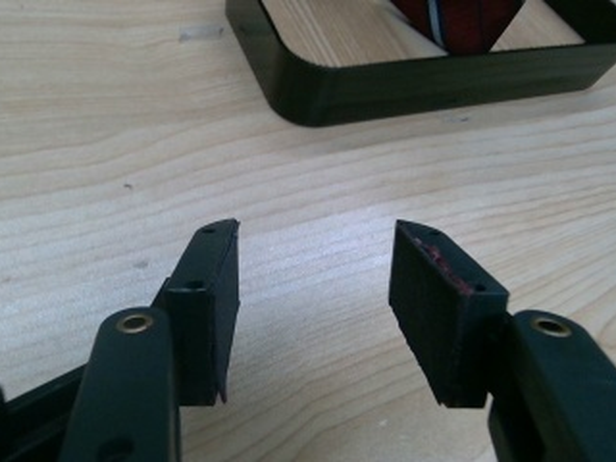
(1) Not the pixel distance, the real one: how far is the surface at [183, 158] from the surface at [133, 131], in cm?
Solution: approx. 2.2 centimeters
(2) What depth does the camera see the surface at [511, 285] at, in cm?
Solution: approx. 15.8 centimeters
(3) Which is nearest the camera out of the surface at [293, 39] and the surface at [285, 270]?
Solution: the surface at [285, 270]
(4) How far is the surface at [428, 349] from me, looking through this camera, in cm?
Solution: approx. 8.6 centimeters
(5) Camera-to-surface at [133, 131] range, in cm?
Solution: approx. 15.1 centimeters
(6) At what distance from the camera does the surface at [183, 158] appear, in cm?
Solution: approx. 15.1 centimeters
